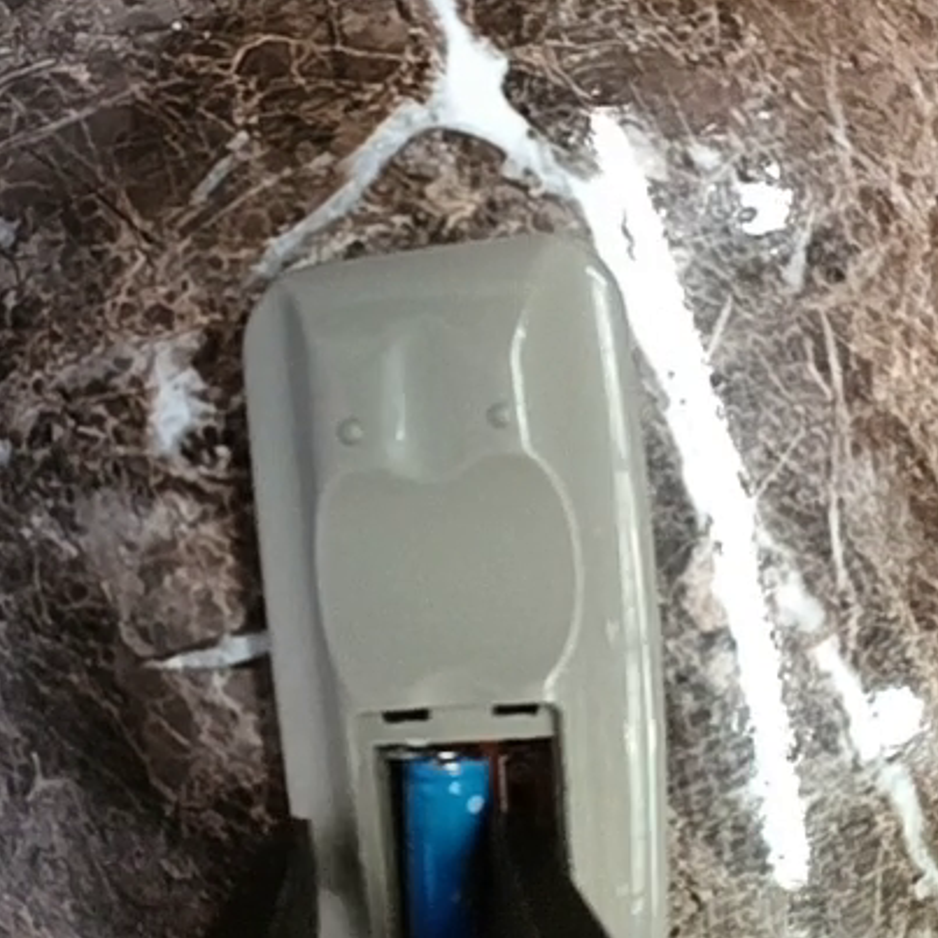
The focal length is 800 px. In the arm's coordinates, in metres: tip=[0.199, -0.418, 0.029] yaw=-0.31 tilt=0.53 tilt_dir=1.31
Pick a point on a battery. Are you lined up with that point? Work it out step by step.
Battery: pixel (443, 787)
Spot straight below the gripper: (404, 847)
Error right in the image ≈ 0.005 m
Error up in the image ≈ 0.010 m
Image right, in the arm's axes = (cos(yaw), sin(yaw)) = (cos(-0.31), sin(-0.31)) = (0.952, -0.305)
Image up, in the arm's axes = (-sin(yaw), cos(yaw)) = (0.305, 0.952)
Move = error right · image right + error up · image up = 0.005 · (0.952, -0.305) + 0.010 · (0.305, 0.952) = (0.008, 0.008) m
Target = tip + move = (0.199, -0.418) + (0.008, 0.008) = (0.207, -0.410) m
Distance to move = √(0.008² + 0.008²) = 0.011 m
Lined up (within 0.02 m)? 0.011 < 0.02, so yes
